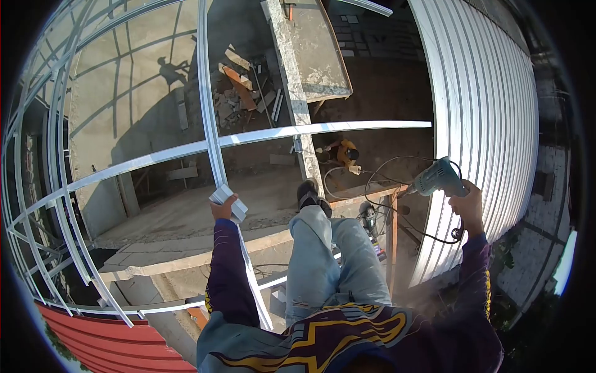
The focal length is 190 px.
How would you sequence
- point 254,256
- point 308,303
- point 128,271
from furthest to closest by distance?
point 254,256 > point 128,271 > point 308,303

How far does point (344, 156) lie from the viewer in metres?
3.011

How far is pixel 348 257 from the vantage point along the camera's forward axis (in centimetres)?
60.7

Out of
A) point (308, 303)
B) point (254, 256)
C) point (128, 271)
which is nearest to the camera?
point (308, 303)

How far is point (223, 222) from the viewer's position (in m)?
0.578

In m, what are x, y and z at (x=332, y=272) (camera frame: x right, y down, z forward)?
(0.119, 0.260, 0.501)

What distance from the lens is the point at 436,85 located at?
4.459 ft

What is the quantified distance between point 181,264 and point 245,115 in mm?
3784

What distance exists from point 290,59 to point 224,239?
1.056 metres

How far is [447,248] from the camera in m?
2.100

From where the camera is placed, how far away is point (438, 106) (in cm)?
145.4

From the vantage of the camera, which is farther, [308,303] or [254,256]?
[254,256]

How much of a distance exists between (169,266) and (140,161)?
69.8 centimetres

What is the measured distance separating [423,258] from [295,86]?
2857 mm

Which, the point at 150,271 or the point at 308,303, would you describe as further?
the point at 150,271

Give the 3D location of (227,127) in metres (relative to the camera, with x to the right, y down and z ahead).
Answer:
(-1.545, -1.342, 4.290)

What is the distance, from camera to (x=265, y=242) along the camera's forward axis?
107.4cm

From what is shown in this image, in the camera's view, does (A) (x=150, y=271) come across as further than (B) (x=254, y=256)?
No

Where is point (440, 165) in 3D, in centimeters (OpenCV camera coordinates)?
(41.2, -4.8, 40.7)

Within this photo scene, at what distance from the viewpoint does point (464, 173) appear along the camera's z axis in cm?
177.5

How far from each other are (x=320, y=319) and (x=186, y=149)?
72.7 centimetres

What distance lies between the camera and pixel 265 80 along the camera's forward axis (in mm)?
3957

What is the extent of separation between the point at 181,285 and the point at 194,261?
109.5 cm
